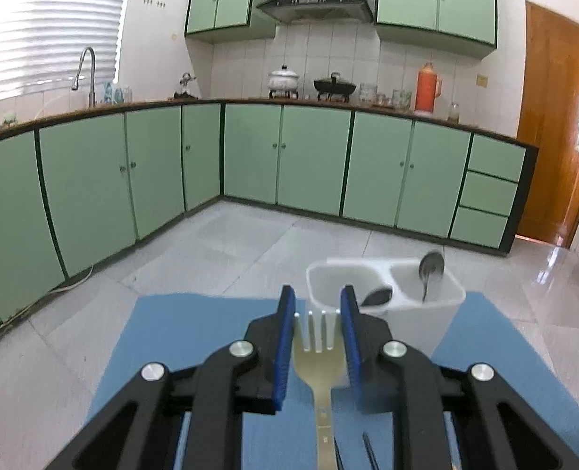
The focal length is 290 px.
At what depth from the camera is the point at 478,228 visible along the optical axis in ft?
5.135

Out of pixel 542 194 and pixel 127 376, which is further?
pixel 542 194

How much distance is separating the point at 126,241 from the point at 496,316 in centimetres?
158.8

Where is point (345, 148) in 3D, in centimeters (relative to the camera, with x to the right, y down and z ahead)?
(34.3, -53.8, 171.9)

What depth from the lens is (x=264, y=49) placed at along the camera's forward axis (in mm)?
2155

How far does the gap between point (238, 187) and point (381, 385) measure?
7.076 feet

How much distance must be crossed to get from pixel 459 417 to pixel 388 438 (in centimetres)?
22.2

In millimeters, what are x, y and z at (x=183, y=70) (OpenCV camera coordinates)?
(-937, -1376, 2062)

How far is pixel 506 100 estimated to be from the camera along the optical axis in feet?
5.145

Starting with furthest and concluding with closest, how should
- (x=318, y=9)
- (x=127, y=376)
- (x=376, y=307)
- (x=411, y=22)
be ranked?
(x=318, y=9)
(x=411, y=22)
(x=127, y=376)
(x=376, y=307)

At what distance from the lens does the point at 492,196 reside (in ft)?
4.762

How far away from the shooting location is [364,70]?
1932 mm

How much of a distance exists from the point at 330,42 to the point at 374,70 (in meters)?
0.440

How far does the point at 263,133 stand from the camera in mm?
1894

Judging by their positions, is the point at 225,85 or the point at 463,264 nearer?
the point at 463,264

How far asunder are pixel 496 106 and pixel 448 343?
2174 millimetres

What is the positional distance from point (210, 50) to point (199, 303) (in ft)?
8.845

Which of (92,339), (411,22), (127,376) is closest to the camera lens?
(127,376)

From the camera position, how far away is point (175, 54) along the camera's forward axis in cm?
192.1

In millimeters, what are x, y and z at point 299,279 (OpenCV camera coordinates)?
(45, 207, 1349)

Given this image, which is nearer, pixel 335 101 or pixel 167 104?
pixel 167 104

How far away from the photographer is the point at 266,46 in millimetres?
2141

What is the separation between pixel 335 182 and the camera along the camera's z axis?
6.023 feet
